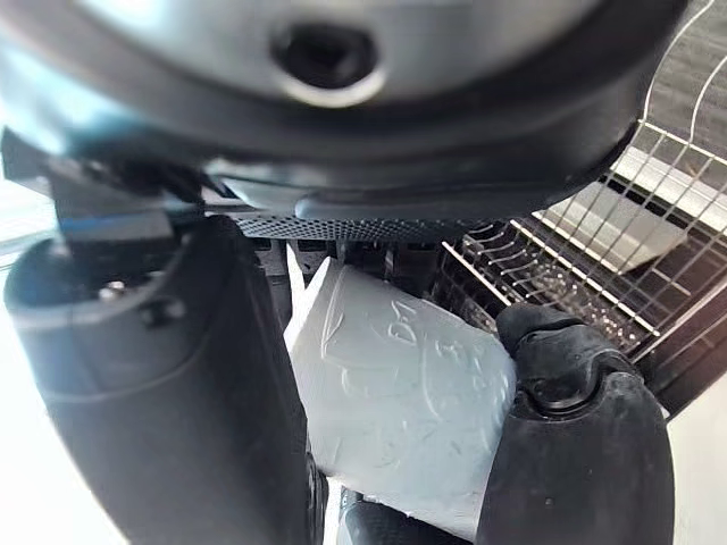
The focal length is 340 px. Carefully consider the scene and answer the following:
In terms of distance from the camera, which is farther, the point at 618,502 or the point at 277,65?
the point at 618,502

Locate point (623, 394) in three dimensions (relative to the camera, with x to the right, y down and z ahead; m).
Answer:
(0.059, 0.025, 0.077)

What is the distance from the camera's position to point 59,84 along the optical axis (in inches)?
1.62

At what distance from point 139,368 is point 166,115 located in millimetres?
34

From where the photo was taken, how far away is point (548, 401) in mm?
81

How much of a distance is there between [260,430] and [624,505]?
0.241 feet

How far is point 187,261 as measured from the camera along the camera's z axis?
48 mm

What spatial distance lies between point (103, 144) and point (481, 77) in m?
0.051

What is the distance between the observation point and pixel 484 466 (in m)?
0.077

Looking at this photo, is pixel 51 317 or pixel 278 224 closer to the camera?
pixel 51 317

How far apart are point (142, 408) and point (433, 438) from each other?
0.056m

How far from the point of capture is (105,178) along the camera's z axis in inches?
1.84

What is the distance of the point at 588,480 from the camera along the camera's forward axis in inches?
2.81

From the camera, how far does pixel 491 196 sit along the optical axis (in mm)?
60

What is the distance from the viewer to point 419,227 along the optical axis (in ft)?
0.228

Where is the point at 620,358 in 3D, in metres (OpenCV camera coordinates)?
(0.063, 0.018, 0.083)

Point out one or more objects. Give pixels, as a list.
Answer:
- white cup (398, 409)

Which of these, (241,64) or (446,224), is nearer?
(241,64)
